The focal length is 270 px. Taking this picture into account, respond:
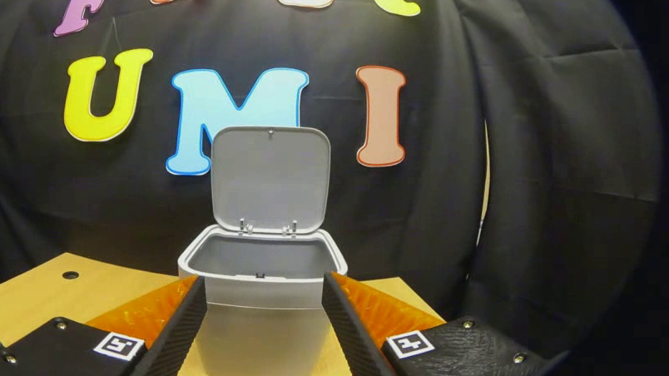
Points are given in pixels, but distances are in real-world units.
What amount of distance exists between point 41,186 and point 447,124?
1.274 m

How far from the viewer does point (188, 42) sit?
51.4cm

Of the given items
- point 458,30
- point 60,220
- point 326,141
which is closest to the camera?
point 326,141

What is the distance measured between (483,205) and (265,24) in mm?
872

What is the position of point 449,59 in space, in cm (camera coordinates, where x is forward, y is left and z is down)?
(70.3, -40.3, -44.0)

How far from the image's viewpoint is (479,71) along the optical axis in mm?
667

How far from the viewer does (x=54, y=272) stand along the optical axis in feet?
1.215

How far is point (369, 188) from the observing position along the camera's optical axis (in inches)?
28.12

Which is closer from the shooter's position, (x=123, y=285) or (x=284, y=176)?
(x=284, y=176)

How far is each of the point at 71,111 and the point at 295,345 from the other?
833 mm

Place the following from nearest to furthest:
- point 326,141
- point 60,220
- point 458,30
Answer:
point 326,141
point 60,220
point 458,30

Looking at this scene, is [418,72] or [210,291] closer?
[210,291]

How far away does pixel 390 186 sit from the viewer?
2.411 ft

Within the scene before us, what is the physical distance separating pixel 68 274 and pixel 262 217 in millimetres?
618

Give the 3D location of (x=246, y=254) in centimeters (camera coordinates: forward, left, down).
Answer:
(43.2, 14.8, 13.7)

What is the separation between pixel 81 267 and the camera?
0.466 m

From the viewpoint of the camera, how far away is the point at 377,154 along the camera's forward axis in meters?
0.692

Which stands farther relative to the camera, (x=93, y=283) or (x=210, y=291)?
(x=93, y=283)

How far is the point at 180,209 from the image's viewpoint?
1.877 ft

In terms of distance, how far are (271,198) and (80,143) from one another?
59.3cm

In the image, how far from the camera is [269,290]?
0.234 meters

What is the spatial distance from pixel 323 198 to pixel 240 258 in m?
0.188

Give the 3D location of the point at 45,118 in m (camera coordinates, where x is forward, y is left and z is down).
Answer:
(0.393, 0.834, -0.220)
